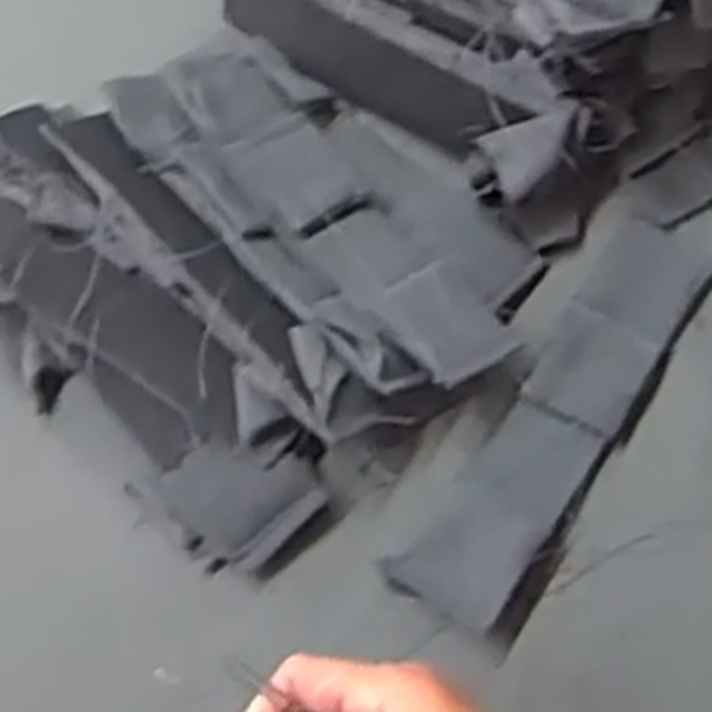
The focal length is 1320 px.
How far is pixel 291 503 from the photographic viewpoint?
55.7cm

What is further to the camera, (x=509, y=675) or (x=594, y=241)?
(x=594, y=241)

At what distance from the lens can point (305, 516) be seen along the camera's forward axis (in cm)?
55.9

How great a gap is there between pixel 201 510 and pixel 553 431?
15.3 cm

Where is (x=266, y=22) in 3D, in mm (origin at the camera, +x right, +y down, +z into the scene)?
(-45, -168, 657)

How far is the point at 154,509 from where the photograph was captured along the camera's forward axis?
57.4 centimetres

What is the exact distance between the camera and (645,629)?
0.56 meters

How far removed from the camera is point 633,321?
583 mm

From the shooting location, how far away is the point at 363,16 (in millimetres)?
612

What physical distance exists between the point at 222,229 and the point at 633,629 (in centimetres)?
24.3

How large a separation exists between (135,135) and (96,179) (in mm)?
27

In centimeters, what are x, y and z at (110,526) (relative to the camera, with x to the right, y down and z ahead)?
(-10.4, 7.2, 58.0)

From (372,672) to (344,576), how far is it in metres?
0.13

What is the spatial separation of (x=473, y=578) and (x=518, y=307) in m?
0.13

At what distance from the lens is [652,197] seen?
0.61 m

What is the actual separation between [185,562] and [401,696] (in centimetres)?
16.9

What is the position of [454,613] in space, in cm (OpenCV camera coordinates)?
(4.0, 10.3, 53.8)

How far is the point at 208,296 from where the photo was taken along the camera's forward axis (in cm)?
55.8

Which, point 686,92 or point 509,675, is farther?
point 686,92

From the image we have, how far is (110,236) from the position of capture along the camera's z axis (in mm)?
580

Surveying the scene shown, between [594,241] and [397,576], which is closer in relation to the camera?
[397,576]
